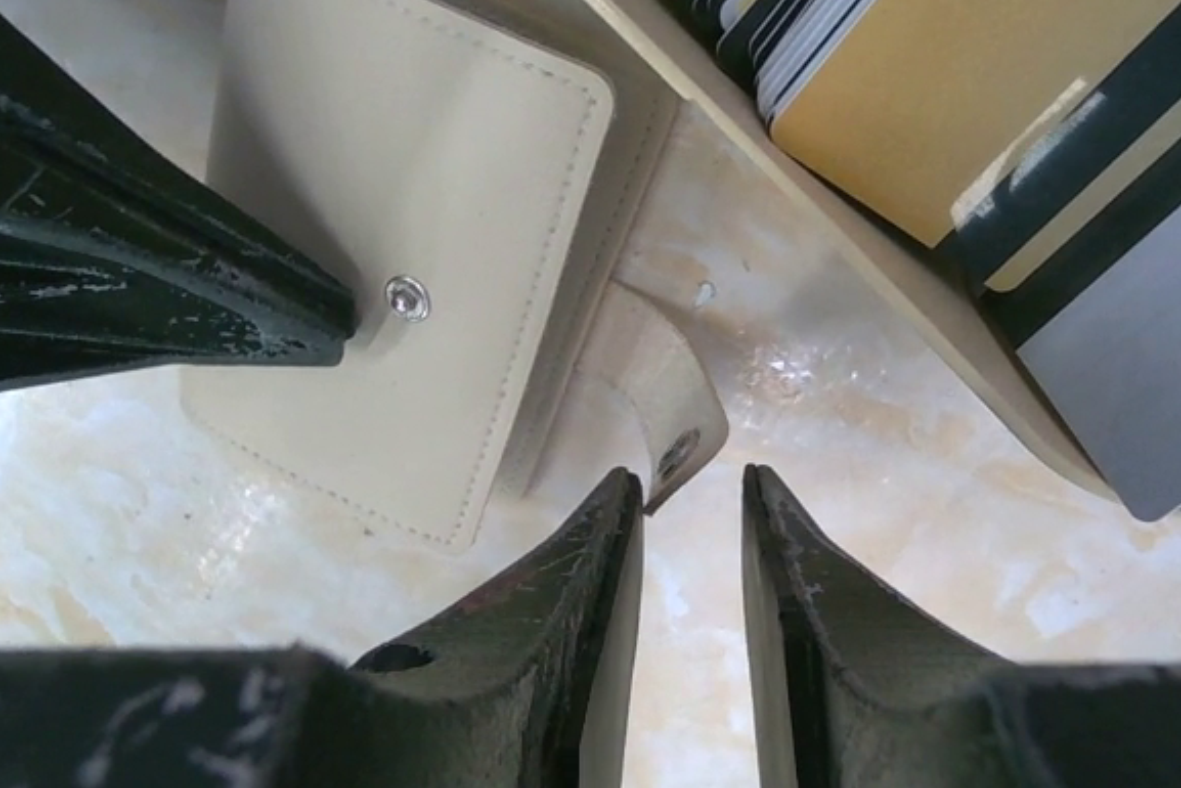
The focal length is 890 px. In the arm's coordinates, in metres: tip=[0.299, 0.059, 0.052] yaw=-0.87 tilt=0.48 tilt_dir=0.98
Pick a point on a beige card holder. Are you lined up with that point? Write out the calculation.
Beige card holder: at (441, 154)
Going straight down, the gripper lands at: (722, 385)
Error right in the picture ~ -0.044 m
Error up in the picture ~ 0.052 m
Picture right, in the arm's axes = (cos(yaw), sin(yaw)) = (cos(-0.87), sin(-0.87)) = (0.645, -0.764)
Picture up, in the arm's axes = (-sin(yaw), cos(yaw)) = (0.764, 0.645)
Move = error right * picture right + error up * picture up = -0.044 * (0.645, -0.764) + 0.052 * (0.764, 0.645) = (0.011, 0.067) m
Goal = tip + move = (0.299, 0.059) + (0.011, 0.067) = (0.310, 0.126) m
Distance to move = sqrt(0.011**2 + 0.067**2) = 0.068 m
Lined up (within 0.02 m)? 0.068 >= 0.02, so no
